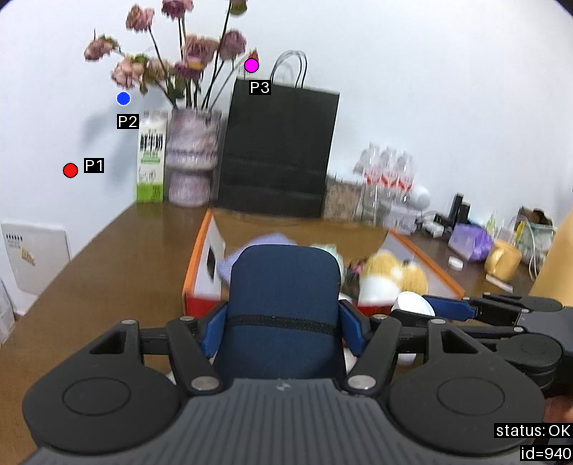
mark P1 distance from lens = 643 mm
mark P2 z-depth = 595 mm
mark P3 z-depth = 438 mm
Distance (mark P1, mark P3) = 674 mm
